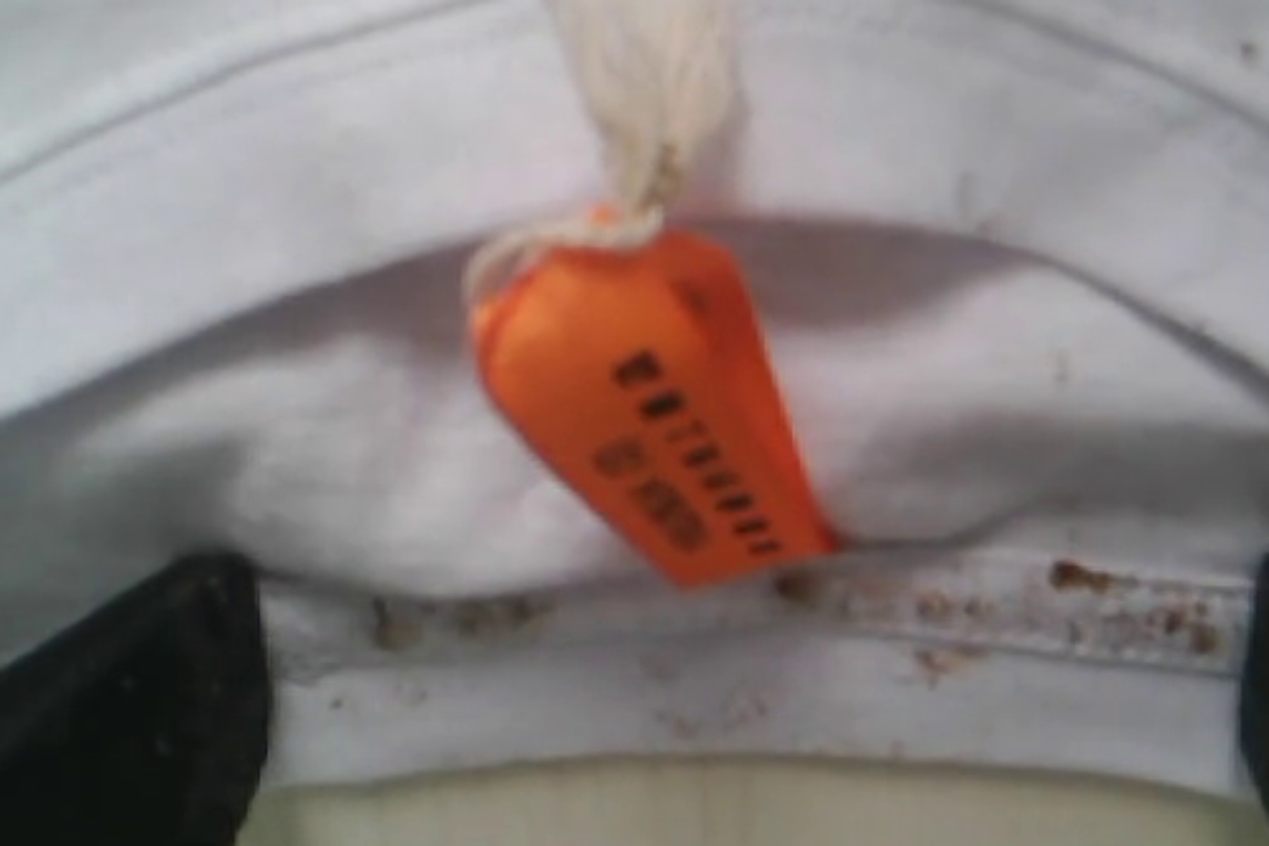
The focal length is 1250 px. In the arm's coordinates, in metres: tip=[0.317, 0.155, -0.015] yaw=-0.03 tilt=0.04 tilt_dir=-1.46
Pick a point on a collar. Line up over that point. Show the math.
Collar: pixel (778, 663)
Going straight down, the gripper lands at: (764, 627)
Offset right in the image ≈ 0.001 m
Offset up in the image ≈ -0.005 m
Image right, in the arm's axes = (cos(yaw), sin(yaw)) = (cos(-0.03), sin(-0.03)) = (1.000, -0.030)
Image up, in the arm's axes = (-sin(yaw), cos(yaw)) = (0.030, 1.000)
Move = offset right × image right + offset up × image up = 0.001 × (1.000, -0.030) + (-0.005) × (0.030, 1.000) = (0.001, -0.005) m
Goal = tip + move = (0.317, 0.155) + (0.001, -0.005) = (0.318, 0.150) m
Distance to move = √(0.001² + (-0.005)²) = 0.005 m
Lined up before moving (within 0.02 m)? 0.005 < 0.02, so yes
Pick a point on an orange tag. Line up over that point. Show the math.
Orange tag: pixel (638, 396)
Going straight down, the gripper lands at: (764, 627)
Offset right in the image ≈ -0.010 m
Offset up in the image ≈ 0.035 m
Image right, in the arm's axes = (cos(yaw), sin(yaw)) = (cos(-0.03), sin(-0.03)) = (1.000, -0.030)
Image up, in the arm's axes = (-sin(yaw), cos(yaw)) = (0.030, 1.000)
Move = offset right × image right + offset up × image up = -0.010 × (1.000, -0.030) + 0.035 × (0.030, 1.000) = (-0.009, 0.035) m
Goal = tip + move = (0.317, 0.155) + (-0.009, 0.035) = (0.308, 0.190) m
Distance to move = √((-0.009)² + 0.035²) = 0.036 m
Lined up before moving (within 0.02 m)? 0.036 ≥ 0.02, so no
